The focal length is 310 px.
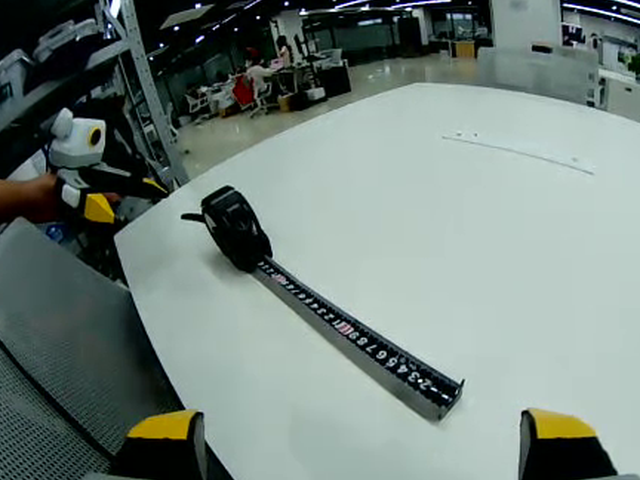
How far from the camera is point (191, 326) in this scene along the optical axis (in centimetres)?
29.8

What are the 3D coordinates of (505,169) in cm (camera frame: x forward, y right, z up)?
(40.0, 27.2, 11.2)

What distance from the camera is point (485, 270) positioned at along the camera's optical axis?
0.26 m

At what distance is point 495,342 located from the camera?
0.20 m

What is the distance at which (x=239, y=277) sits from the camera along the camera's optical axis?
1.128ft

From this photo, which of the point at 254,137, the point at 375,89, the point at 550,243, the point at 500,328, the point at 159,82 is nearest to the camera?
the point at 500,328

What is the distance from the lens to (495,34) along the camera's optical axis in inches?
158.86

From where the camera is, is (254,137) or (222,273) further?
(254,137)

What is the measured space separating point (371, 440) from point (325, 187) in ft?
1.21

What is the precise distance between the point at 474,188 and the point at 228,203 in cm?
30.5

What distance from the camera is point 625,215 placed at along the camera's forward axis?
0.847 feet

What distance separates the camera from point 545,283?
22.5 cm

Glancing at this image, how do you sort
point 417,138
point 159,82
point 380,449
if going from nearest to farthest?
point 380,449 → point 417,138 → point 159,82

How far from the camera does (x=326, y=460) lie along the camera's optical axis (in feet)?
0.54

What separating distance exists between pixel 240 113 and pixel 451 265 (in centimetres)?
576.7

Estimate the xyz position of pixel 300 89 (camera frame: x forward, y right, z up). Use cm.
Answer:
(436.9, -36.1, 227.9)

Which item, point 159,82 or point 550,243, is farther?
point 159,82

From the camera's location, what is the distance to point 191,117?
566.5 cm

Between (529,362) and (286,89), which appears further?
(286,89)

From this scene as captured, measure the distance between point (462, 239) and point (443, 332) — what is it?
4.80 inches

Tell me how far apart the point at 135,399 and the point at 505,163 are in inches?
22.07

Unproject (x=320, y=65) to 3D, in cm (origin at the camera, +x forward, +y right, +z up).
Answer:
(447.0, -7.4, 278.8)

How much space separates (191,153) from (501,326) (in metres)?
4.47
